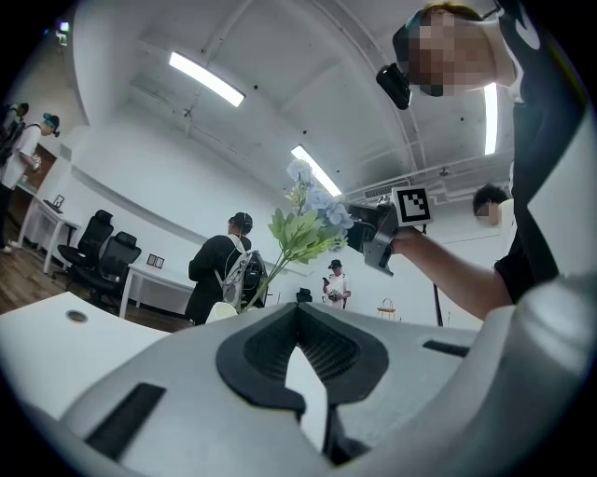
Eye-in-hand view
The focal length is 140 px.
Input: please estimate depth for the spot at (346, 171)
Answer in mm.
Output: roughly 2719mm
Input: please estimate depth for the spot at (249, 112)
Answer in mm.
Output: roughly 1810mm
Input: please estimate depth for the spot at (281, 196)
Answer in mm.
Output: roughly 3529mm
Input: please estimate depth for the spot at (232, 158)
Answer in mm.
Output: roughly 2577mm
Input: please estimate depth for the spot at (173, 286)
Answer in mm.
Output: roughly 1164mm
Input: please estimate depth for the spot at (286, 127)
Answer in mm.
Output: roughly 2041mm
